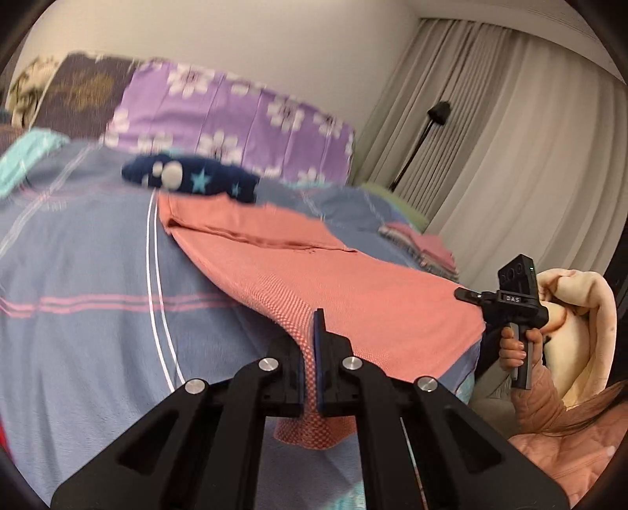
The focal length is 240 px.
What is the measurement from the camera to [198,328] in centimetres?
23.2

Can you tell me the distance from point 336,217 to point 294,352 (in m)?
0.934

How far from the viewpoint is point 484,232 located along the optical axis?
1065mm

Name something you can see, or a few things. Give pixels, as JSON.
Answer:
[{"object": "salmon knit cloth", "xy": [384, 314]}]

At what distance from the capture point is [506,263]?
954 mm

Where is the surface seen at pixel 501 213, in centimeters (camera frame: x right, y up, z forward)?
(101.6, 22.1, 98.4)

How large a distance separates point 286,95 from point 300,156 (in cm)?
40.0

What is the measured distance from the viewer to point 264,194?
2.808 ft

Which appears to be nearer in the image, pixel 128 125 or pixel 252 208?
pixel 252 208

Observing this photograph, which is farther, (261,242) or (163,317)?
(261,242)

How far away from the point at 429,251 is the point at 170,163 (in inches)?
30.88

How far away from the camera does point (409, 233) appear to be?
76.7 cm

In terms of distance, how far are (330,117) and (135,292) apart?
1563 millimetres

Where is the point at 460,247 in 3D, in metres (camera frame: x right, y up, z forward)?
(0.849, 0.043, 1.189)

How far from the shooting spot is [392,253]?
0.683 metres

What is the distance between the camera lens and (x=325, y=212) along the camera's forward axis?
1004mm

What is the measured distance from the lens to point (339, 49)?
122.1cm

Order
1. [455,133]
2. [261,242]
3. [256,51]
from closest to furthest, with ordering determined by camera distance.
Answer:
[261,242], [256,51], [455,133]
